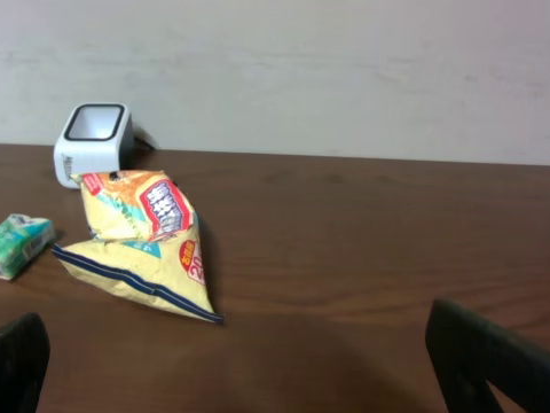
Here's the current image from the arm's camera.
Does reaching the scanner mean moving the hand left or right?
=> Left.
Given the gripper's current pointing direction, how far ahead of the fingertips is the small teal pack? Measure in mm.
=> 231 millimeters.
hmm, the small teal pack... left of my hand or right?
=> Left.
